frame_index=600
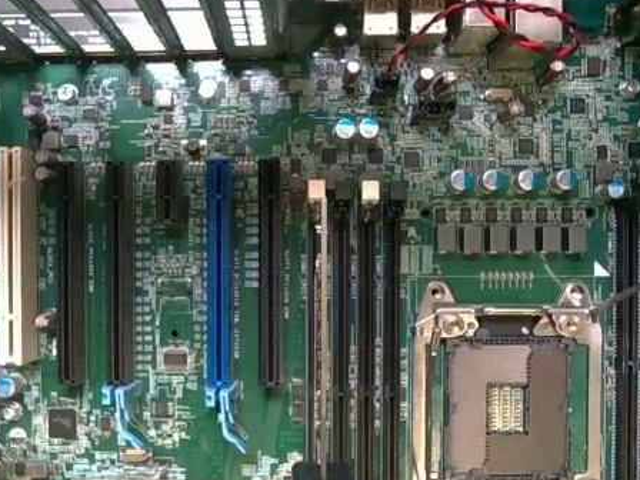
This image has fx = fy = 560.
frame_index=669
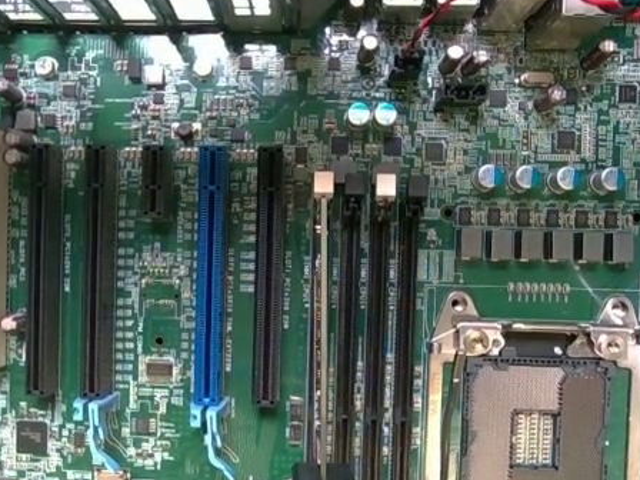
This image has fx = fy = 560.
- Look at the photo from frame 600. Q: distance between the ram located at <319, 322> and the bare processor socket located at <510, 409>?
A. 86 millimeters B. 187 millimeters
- A. 86 millimeters
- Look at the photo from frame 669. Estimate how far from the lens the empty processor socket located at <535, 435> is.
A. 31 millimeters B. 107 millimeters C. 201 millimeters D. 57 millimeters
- C. 201 millimeters
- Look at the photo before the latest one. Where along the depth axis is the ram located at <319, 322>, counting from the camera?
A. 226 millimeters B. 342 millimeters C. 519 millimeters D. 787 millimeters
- A. 226 millimeters
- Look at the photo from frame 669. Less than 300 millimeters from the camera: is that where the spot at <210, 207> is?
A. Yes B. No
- A. Yes
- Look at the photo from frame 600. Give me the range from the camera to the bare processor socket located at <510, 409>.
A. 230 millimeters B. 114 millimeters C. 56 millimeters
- A. 230 millimeters
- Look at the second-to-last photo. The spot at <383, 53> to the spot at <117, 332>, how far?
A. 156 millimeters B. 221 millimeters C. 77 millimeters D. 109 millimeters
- A. 156 millimeters
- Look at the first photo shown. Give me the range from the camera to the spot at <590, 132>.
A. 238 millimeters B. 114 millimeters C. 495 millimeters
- A. 238 millimeters
